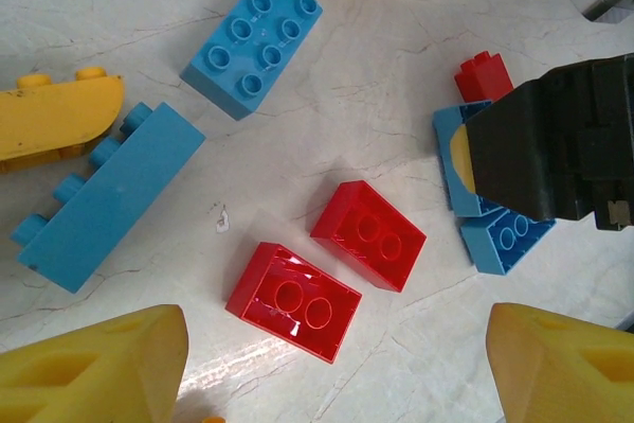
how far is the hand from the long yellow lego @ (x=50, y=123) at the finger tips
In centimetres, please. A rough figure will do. 10 cm
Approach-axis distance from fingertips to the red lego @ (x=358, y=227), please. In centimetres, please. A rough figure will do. 9 cm
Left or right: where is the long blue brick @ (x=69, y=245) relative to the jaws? left
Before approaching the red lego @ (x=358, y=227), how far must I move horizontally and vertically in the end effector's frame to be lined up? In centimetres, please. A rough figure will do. right by 1 cm; down by 3 cm
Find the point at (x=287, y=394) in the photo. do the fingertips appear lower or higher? higher
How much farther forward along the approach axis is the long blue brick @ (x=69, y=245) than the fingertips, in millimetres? 32 mm
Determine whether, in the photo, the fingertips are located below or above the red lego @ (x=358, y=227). below
